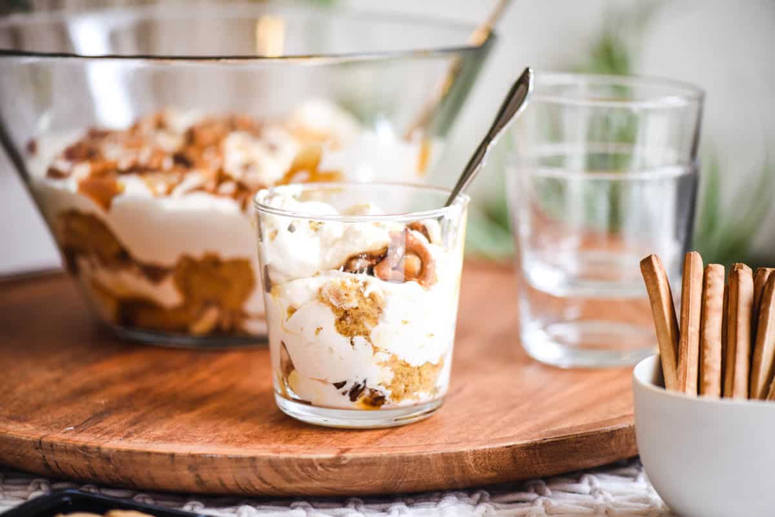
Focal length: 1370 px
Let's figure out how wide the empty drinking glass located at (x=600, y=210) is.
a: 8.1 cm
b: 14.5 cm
a: 8.1 cm
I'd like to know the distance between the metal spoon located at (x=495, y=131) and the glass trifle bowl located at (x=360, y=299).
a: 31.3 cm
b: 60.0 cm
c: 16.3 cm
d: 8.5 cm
d: 8.5 cm
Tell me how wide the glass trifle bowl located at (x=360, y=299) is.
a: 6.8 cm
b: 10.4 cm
a: 6.8 cm
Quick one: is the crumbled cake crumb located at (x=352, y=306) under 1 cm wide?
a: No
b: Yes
a: No
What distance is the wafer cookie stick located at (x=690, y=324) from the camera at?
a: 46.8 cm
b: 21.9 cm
a: 46.8 cm
